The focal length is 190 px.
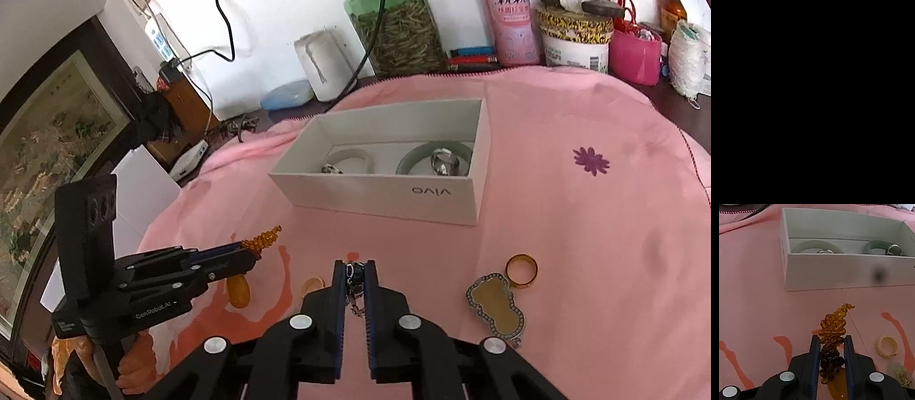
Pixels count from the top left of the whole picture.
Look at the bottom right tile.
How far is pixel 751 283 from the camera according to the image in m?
0.18

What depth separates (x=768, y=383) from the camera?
3.01 inches

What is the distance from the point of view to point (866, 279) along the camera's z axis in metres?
0.20

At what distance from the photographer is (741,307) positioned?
164 millimetres

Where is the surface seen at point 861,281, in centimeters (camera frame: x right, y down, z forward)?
(4.8, -2.2, 19.8)

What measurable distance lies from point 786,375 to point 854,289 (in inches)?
5.55

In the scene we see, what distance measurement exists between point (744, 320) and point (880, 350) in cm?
12.3

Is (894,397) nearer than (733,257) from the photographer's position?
Yes

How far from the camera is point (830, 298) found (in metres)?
0.19

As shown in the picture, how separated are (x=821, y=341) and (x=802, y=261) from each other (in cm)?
7.0

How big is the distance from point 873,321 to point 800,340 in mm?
75

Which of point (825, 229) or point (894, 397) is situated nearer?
point (894, 397)

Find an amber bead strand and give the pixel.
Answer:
(833,327)

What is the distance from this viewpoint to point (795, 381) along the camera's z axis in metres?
0.08

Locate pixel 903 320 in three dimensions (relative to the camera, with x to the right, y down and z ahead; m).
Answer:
(0.093, 0.021, 0.187)

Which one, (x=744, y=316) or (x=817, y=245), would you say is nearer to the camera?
(x=744, y=316)

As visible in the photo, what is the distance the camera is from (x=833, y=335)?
12.8cm

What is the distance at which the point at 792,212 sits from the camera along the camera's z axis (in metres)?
0.21
